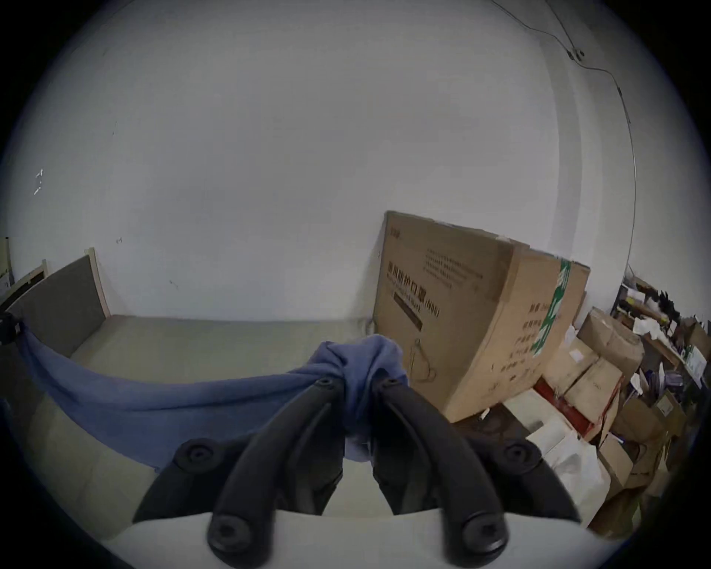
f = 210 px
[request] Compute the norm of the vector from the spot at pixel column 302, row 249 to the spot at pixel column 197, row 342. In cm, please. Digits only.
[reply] 56.0
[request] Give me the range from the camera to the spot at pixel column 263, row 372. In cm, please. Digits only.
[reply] 58.6
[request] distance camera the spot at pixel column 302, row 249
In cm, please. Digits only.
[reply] 79.0
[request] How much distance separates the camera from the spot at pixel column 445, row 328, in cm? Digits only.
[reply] 44.2
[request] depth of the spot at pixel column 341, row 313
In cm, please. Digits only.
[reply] 94.3
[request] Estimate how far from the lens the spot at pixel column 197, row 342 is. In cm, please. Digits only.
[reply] 63.8
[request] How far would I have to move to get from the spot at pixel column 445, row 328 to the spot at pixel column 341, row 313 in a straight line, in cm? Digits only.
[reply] 56.7
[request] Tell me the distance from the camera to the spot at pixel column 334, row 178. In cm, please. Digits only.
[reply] 71.6
